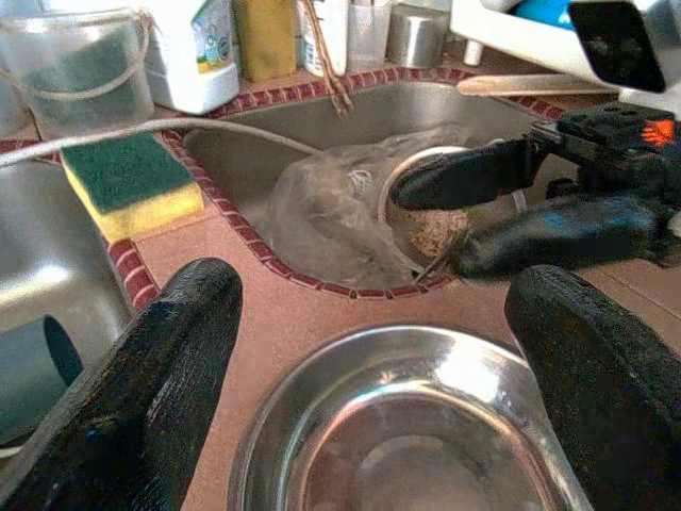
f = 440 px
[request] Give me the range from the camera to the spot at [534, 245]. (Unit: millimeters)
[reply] 144
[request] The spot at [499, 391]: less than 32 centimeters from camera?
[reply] Yep
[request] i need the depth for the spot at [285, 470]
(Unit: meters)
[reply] 0.162
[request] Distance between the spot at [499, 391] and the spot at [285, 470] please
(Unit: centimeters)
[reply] 9.8
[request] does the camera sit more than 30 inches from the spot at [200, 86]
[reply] Nope
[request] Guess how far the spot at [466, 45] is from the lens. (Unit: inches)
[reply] 24.1
